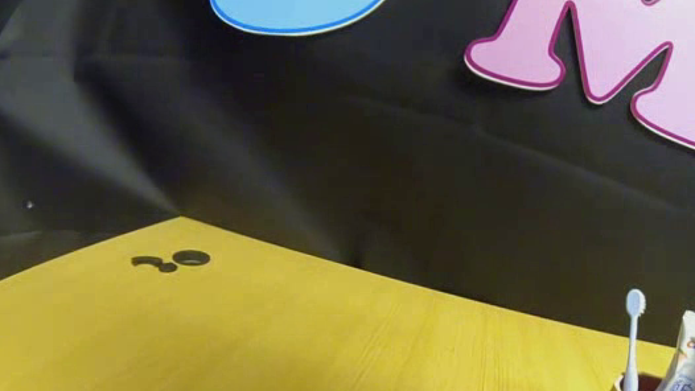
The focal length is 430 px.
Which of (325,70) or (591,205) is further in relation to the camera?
(325,70)

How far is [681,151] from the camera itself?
0.413 meters

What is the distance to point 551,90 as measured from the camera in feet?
1.496

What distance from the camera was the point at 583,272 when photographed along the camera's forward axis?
503mm

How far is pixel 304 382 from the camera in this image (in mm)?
323

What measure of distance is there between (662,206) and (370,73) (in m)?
0.428

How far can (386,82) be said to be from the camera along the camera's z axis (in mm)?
517

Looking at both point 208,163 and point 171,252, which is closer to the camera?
point 171,252

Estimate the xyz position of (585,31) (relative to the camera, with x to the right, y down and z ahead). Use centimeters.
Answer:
(26.0, -24.3, 42.1)

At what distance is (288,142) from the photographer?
1.936ft

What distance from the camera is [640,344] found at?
18.63 inches

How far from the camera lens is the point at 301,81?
551mm

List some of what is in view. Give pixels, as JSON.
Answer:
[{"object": "toothbrush", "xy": [632, 341]}, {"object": "wooden bench", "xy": [86, 381]}, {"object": "toothpaste", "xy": [693, 373]}]

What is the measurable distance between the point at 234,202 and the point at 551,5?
1.766ft

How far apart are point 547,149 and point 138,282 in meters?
0.528

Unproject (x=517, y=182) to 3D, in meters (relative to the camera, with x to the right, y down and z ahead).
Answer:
(0.211, -0.022, 0.503)

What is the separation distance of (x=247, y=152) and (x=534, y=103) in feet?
1.313
